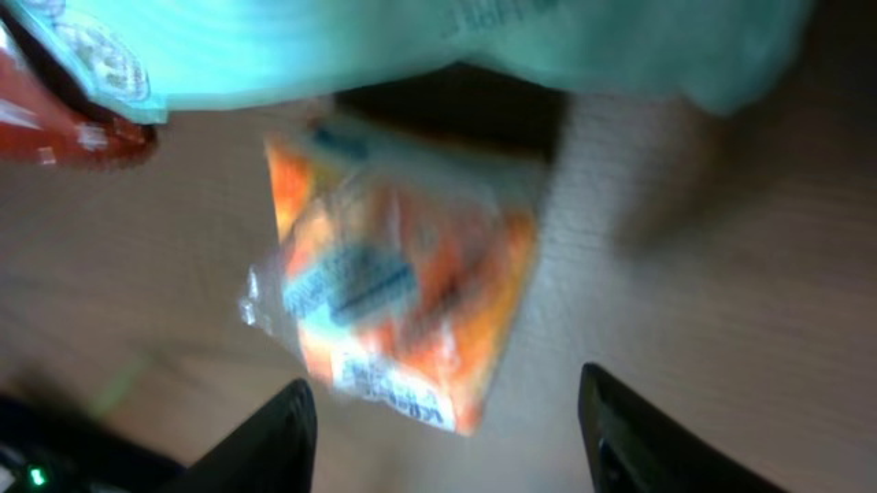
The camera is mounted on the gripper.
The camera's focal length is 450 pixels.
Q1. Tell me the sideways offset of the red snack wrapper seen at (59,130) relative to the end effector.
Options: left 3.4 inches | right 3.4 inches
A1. left 3.4 inches

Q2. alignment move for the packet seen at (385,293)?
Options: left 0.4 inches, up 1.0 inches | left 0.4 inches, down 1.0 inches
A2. left 0.4 inches, up 1.0 inches

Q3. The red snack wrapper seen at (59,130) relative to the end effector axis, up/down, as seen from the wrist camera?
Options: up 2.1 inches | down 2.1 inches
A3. up 2.1 inches

